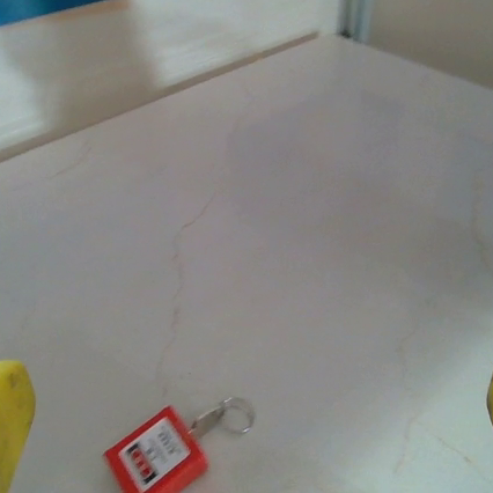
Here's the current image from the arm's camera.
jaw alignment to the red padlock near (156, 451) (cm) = left by 5.5, down by 15.7
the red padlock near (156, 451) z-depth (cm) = 25.3
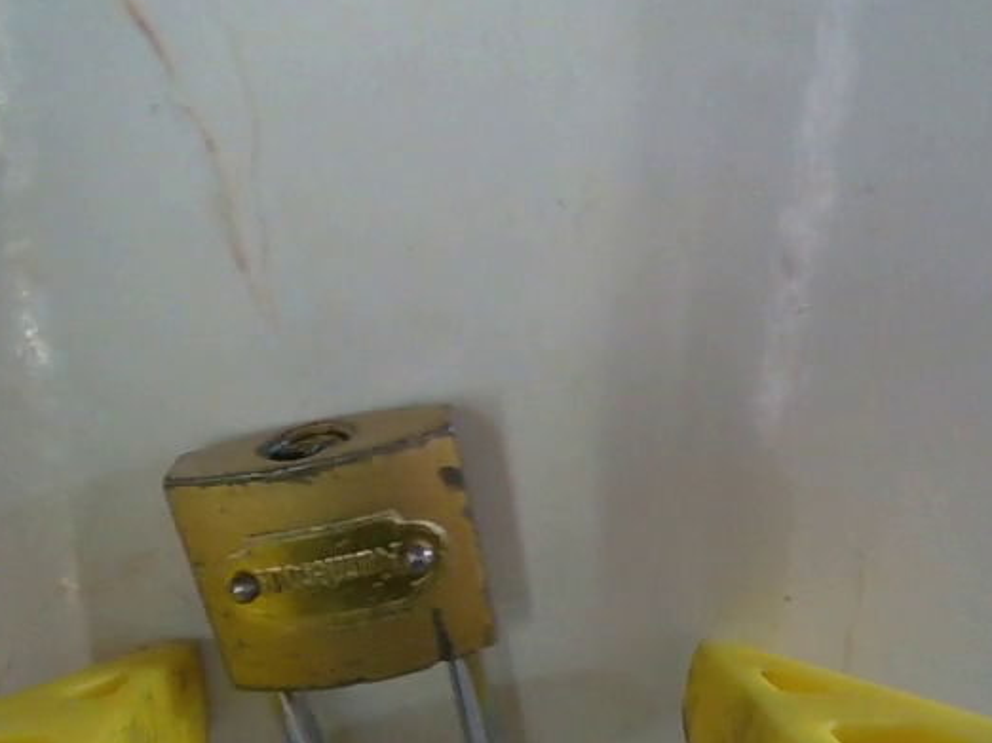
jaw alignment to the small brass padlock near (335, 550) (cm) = left by 1.1, up by 2.7
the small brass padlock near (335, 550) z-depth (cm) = 7.4
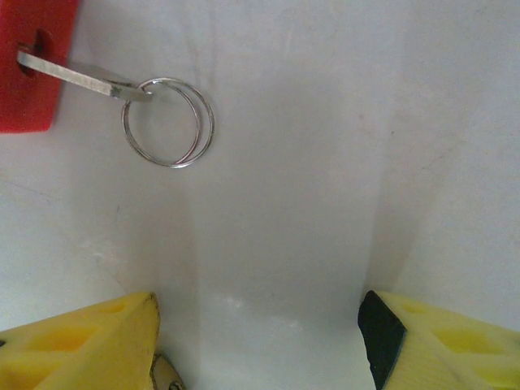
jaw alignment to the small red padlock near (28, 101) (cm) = left by 5.6, up by 5.8
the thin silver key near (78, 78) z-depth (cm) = 6.6
